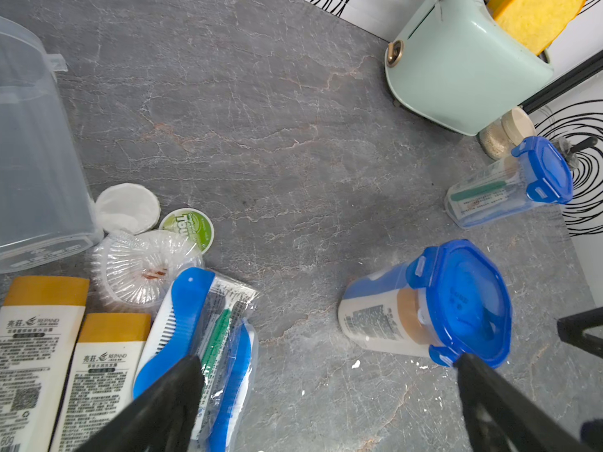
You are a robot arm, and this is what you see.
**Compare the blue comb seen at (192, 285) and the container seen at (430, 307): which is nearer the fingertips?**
container

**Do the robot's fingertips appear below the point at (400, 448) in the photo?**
no

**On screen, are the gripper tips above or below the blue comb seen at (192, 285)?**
below

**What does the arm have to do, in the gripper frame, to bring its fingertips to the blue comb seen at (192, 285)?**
4.4 inches left, 2.6 inches down and 4.5 inches forward

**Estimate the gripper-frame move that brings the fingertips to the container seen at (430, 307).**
2.7 inches right, 2.1 inches down and 3.0 inches forward

